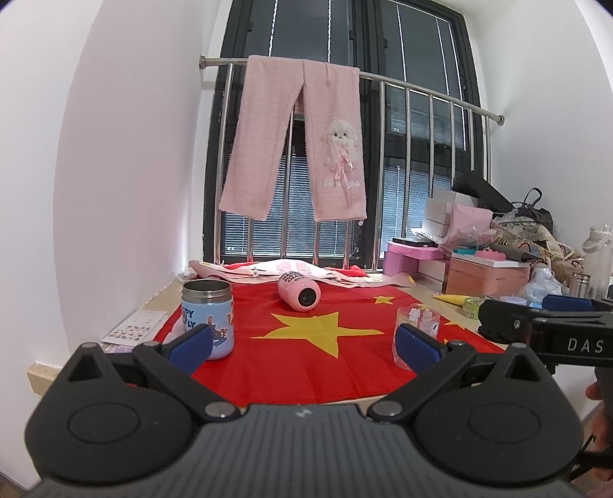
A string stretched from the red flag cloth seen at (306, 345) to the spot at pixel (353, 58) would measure one hundred thirty-five centimetres.
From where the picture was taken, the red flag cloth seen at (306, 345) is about forty-nine centimetres away.
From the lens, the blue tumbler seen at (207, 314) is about thirty-nine centimetres away.
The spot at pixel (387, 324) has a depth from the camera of sixty-one centimetres.
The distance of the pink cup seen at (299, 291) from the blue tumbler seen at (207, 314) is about twenty-nine centimetres.
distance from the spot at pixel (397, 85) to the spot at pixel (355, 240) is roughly seventy-five centimetres
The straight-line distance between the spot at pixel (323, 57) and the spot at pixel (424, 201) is eighty-five centimetres.
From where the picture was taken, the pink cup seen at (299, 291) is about sixty-five centimetres away.
